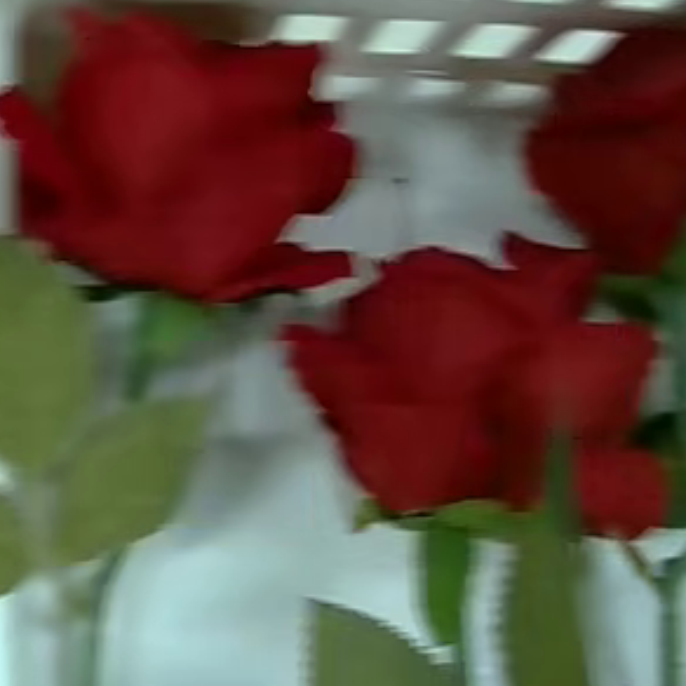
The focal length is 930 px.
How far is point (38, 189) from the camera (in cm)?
21.3
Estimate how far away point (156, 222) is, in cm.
20.1
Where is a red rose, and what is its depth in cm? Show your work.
Location: (142, 149)
Edge pixels: (147, 284), (198, 38)
Apparent span = sqrt((198 - 147)**2 + (284 - 38)**2) = 251 px
Real span ~ 5.6 cm
Distance = focal length * real span / apparent span = 930 * 5.6 / 251 = 20.7 cm
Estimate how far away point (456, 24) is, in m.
0.230
